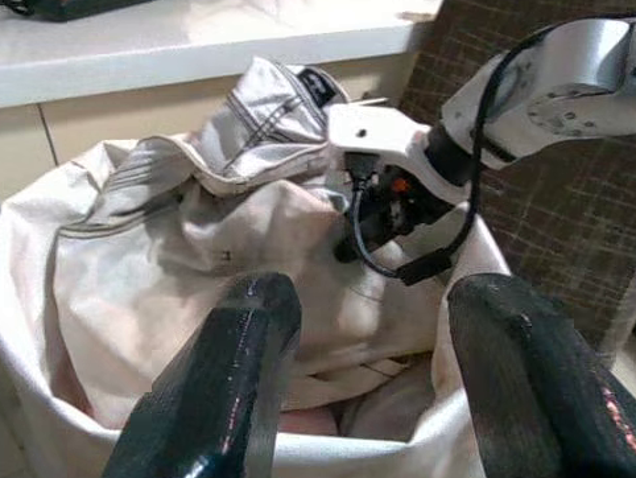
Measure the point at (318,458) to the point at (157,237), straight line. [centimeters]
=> about 26.3 centimeters
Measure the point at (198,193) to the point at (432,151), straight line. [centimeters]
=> about 19.5 centimeters
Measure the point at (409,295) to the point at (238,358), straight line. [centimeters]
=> about 35.7 centimeters
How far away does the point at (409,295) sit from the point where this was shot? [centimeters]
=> about 41.5 centimeters
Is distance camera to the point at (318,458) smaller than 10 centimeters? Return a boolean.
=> false
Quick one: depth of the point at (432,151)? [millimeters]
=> about 357 millimeters
